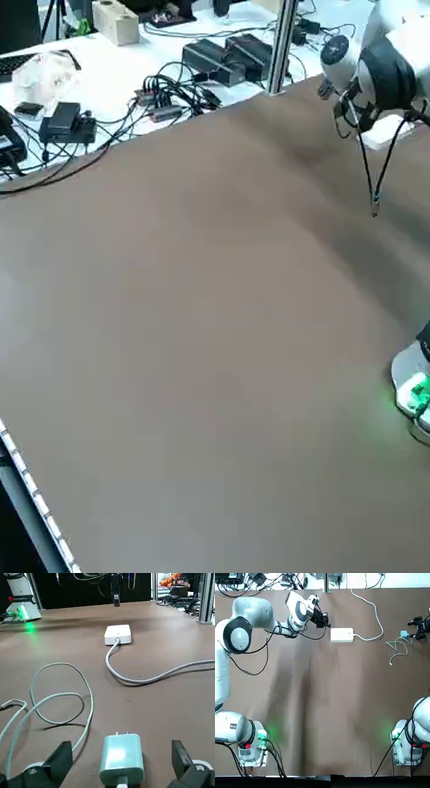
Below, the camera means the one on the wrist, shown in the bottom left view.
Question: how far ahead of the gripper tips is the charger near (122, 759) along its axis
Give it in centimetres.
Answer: 0.7

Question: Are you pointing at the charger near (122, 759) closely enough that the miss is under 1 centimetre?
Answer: no

